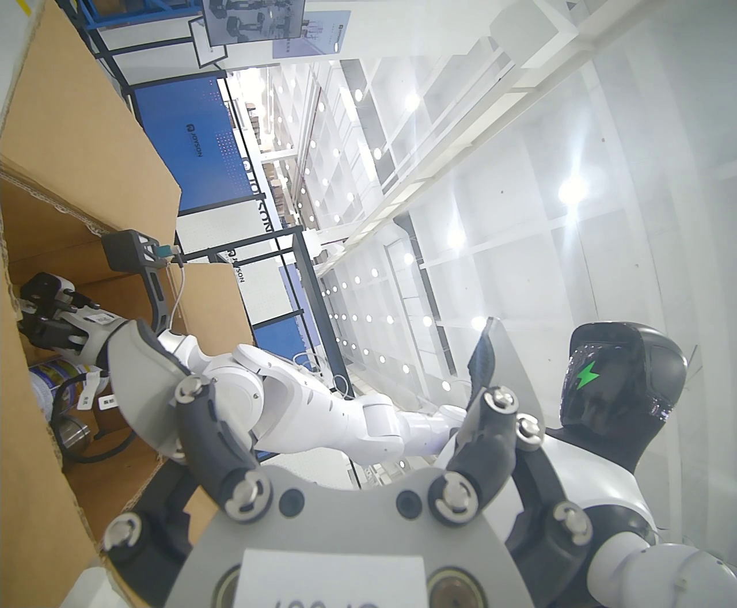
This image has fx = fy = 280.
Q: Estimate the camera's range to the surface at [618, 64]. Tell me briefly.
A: Looks like 79.2in.
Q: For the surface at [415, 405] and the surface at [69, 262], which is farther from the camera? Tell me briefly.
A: The surface at [415, 405], I'd say.
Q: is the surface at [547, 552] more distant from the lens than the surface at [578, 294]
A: no
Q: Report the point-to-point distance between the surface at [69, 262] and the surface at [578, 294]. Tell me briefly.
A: Estimated: 155.2in.
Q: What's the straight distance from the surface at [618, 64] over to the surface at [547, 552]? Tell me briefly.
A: Straight line: 141.6in.
